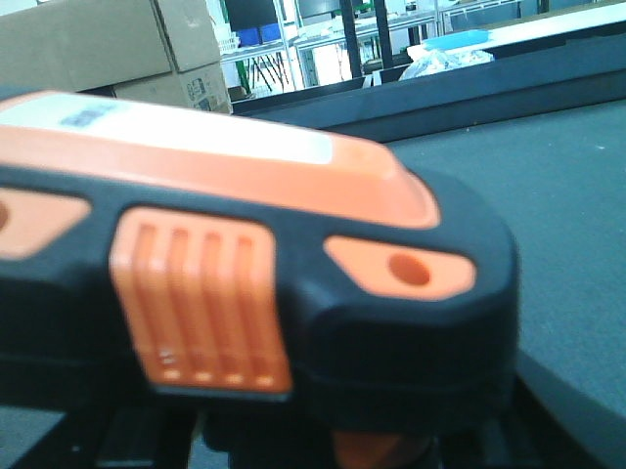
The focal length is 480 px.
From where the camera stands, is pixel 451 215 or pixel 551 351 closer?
pixel 451 215

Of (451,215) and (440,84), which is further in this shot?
(440,84)

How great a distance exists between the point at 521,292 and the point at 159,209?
0.313 metres

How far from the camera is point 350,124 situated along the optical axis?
72.2 cm

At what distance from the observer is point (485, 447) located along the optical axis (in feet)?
0.256

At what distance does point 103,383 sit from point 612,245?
1.240 feet

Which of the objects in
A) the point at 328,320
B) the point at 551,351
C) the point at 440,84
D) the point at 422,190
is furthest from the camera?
the point at 440,84

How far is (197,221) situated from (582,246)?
366 millimetres

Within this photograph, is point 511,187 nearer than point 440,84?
Yes

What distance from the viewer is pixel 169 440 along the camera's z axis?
0.082 meters

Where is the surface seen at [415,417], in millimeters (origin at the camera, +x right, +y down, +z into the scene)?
(14, 27, 66)

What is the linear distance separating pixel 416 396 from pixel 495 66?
0.693 meters

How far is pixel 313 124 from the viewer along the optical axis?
2.394 feet

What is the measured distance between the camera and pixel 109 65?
2.501 ft

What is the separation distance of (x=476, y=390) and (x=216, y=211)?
4.2 cm

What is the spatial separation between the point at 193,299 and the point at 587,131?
0.625m

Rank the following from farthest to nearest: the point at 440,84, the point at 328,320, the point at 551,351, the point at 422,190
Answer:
the point at 440,84, the point at 551,351, the point at 422,190, the point at 328,320

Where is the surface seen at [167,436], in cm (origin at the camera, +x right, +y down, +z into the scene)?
(-2.4, 3.6, 8.2)

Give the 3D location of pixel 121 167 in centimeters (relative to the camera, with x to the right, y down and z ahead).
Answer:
(-2.7, -0.8, 6.9)

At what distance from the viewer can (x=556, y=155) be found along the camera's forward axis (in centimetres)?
52.7

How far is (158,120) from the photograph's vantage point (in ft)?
0.281

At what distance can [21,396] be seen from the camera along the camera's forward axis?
65 millimetres

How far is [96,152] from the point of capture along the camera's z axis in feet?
0.234
